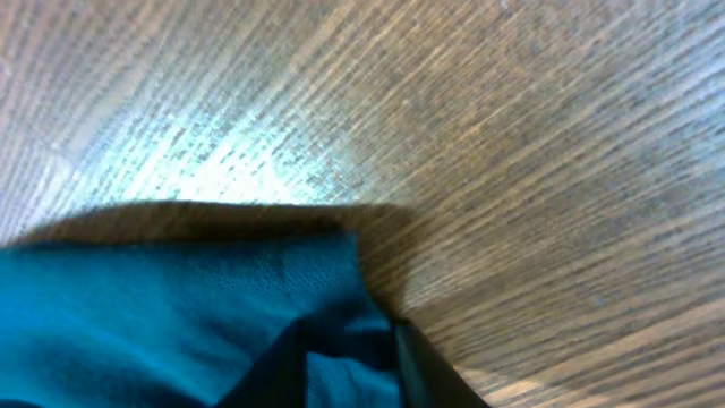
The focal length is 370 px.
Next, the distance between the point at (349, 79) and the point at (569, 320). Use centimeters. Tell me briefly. About 7.1 cm, straight-line.
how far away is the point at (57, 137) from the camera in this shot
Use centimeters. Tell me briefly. The camera is 10.2 cm from the point at (57, 137).
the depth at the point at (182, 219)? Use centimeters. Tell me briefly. Depth: 10.2 cm.
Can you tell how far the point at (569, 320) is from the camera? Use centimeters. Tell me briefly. 8.2 cm or so.
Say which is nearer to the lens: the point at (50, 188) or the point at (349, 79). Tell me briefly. The point at (349, 79), it seems.
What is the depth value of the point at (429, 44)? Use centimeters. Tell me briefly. 6.8 cm.
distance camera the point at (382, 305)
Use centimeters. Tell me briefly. It's about 9.4 cm away.
